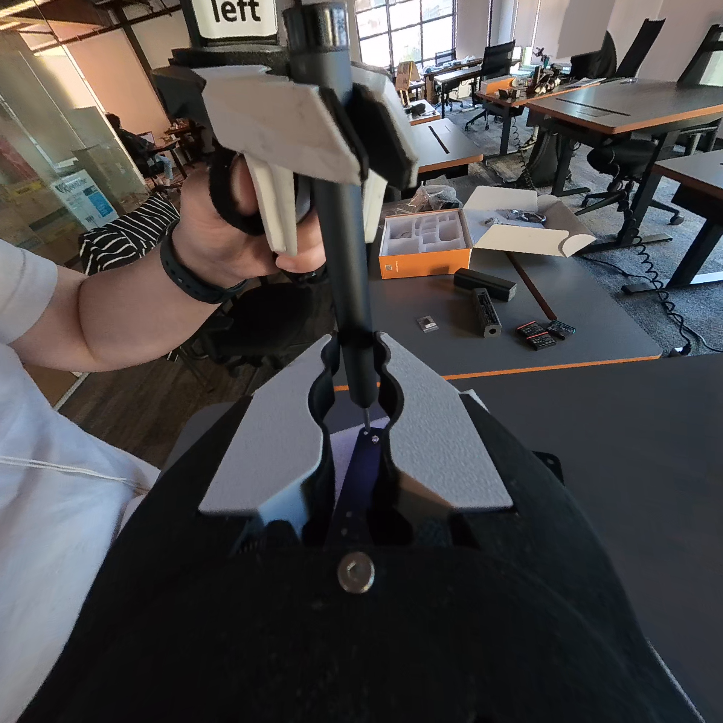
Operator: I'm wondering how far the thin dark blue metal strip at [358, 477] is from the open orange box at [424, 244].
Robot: About 0.988 m apart.
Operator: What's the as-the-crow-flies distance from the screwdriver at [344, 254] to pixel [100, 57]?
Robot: Around 7.973 m.
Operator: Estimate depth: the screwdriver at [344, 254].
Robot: It's about 0.112 m away.
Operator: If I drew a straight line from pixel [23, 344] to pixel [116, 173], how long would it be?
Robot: Best guess: 3.482 m.
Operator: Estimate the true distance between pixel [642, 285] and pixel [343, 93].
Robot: Estimated: 2.399 m.
